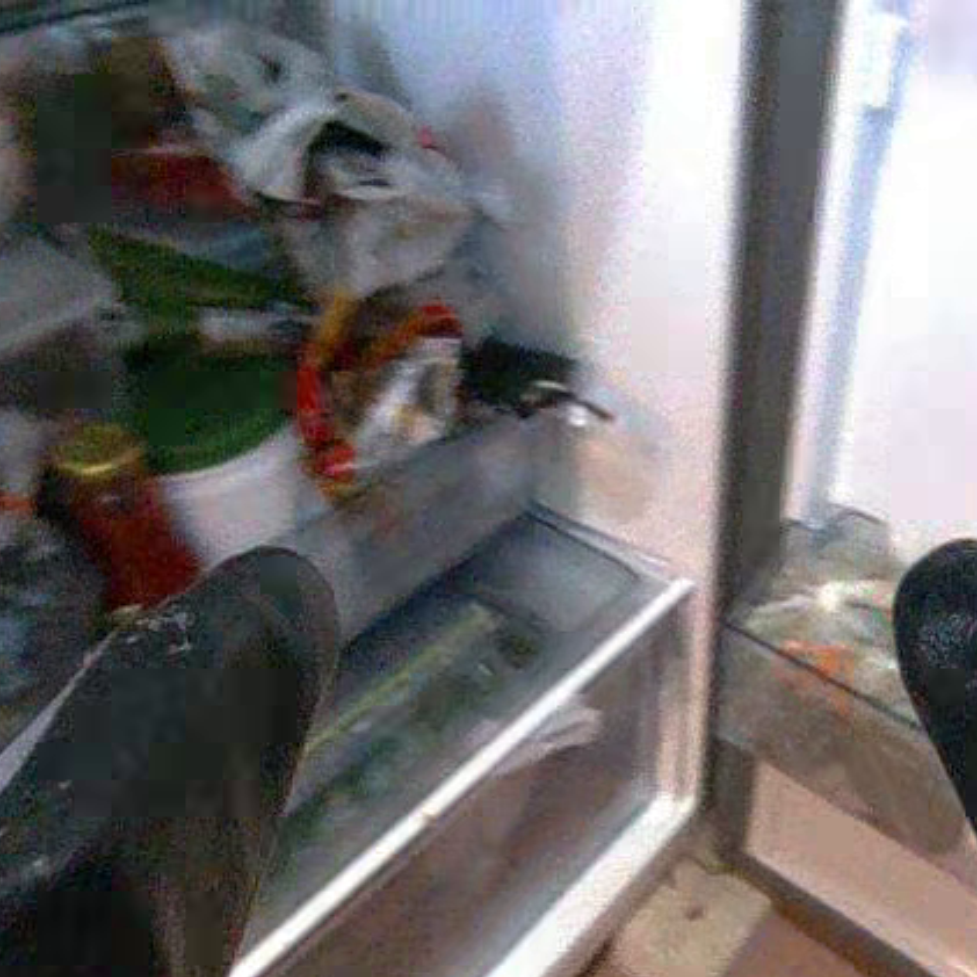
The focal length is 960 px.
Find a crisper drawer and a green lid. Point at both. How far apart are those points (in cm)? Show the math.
Crisper drawer: at (488, 753), depth ≈ 55.5 cm
Green lid: at (203, 407), depth ≈ 48.9 cm
Difference in the image plane ≈ 23.8 cm
Depth difference = 55.5 - 48.9 = 6.6 cm
Straight-line distance = √(difference in the image plane² + depth difference²) = √(23.8² + 6.6²) = 24.7 cm
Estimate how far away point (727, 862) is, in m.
0.819
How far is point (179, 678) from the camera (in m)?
0.070
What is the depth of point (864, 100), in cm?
38.7
